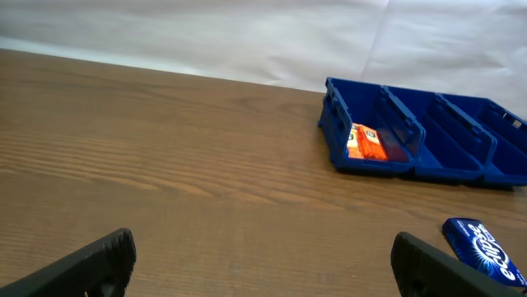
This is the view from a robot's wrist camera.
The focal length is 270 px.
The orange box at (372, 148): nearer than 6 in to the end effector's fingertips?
no

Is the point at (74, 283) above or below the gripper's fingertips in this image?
In the image, the point at (74, 283) is below the gripper's fingertips.

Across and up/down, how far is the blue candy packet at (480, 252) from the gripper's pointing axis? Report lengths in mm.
The sideways and vertical offset from the gripper's axis to the blue candy packet at (480, 252) is 213 mm to the right and 135 mm down.

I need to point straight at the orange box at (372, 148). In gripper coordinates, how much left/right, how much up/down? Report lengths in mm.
The sideways and vertical offset from the gripper's axis to the orange box at (372, 148) is 150 mm to the right and 101 mm down.

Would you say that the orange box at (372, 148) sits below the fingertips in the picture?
No.

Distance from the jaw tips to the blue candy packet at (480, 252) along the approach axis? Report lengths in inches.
It's 5.2 in.

